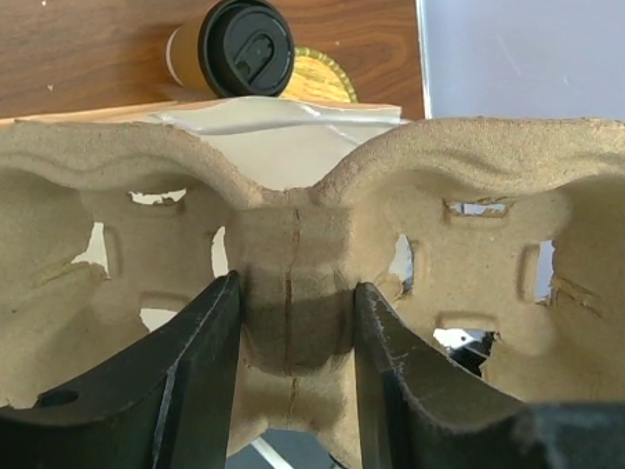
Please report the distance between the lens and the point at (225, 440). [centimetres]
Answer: I'd estimate 12.4 cm.
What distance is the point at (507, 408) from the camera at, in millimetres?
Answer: Around 67 mm.
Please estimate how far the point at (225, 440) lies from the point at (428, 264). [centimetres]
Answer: 7.4 cm or so.
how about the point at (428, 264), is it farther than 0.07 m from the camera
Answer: yes
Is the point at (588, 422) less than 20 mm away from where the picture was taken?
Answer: no
